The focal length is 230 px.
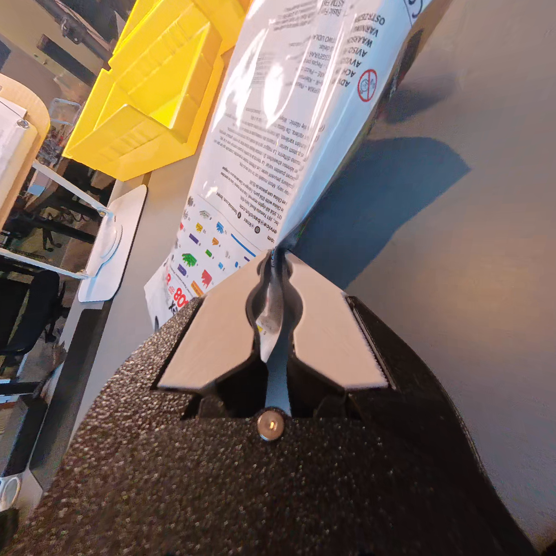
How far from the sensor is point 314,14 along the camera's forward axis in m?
0.130

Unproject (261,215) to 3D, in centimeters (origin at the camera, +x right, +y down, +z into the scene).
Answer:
(-1.1, -4.1, 15.3)

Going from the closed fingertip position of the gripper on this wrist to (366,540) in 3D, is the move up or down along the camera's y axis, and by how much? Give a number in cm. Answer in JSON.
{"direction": "down", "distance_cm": 5.7}

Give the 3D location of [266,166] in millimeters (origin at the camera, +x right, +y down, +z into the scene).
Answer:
(-8, -72, 150)

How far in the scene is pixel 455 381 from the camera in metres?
0.128

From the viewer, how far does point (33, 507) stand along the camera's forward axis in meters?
0.328

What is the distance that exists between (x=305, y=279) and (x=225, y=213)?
10.3 centimetres

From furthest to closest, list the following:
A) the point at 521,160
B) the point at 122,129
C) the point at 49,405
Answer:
the point at 49,405 → the point at 122,129 → the point at 521,160

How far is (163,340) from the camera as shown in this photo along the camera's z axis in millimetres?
78

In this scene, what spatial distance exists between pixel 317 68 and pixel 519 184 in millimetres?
134

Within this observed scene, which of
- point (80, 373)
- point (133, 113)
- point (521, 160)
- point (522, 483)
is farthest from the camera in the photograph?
point (80, 373)

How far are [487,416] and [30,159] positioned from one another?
557mm

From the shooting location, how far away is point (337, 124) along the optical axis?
0.114 metres

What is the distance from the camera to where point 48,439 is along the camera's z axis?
14.32 inches

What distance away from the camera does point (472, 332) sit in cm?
13.0

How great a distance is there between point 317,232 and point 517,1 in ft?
0.698

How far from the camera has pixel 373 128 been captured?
0.666 feet

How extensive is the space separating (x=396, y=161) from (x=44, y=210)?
13.491 ft

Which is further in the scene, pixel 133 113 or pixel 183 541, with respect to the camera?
pixel 133 113

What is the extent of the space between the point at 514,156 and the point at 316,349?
0.177m

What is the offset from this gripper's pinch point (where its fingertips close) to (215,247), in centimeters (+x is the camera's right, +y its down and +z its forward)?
(-5.0, -1.0, 3.6)

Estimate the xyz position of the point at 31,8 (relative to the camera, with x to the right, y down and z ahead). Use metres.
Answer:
(-3.105, -3.389, 2.937)

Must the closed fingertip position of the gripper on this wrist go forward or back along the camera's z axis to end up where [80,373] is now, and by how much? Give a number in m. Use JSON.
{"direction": "forward", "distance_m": 0.218}

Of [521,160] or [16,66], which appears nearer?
[521,160]

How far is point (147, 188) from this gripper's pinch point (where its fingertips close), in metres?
0.404

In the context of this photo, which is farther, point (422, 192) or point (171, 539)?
point (422, 192)

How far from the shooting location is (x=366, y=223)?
0.597ft
